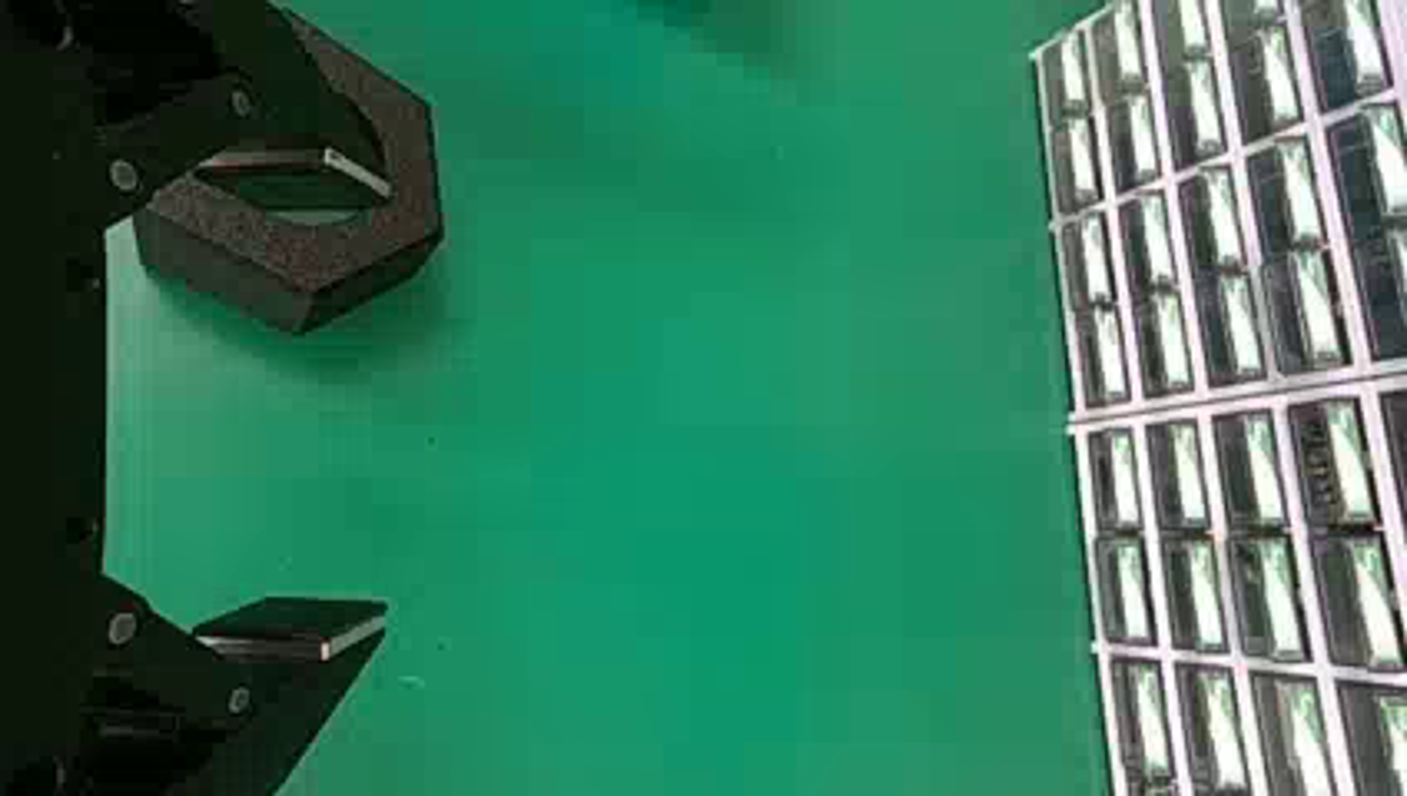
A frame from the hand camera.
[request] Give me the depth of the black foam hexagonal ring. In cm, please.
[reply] 21.3 cm.
